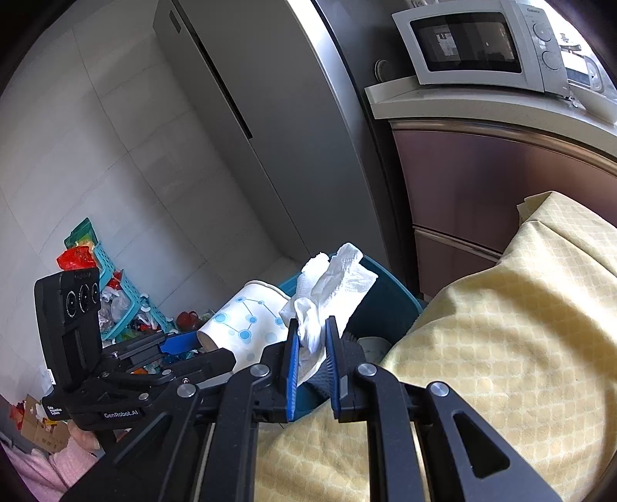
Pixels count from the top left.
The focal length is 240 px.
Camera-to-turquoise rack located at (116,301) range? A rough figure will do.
833mm
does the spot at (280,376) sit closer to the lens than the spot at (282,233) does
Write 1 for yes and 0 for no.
1
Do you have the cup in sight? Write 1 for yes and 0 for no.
1
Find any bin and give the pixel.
(390,294)
